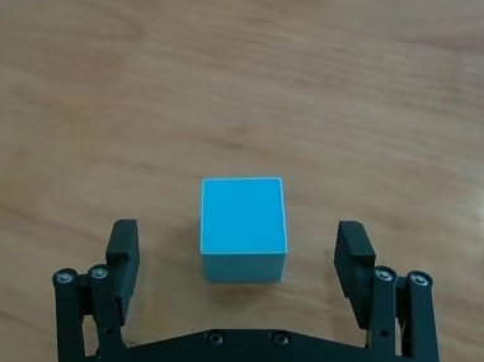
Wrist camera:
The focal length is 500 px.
Q1. The cube width? I need it in centimeters.
A1. 3 cm.

Q2. Work out how far the cube is from the camera's viewpoint.
(A) 37 cm
(B) 17 cm
(C) 8 cm
A2. B

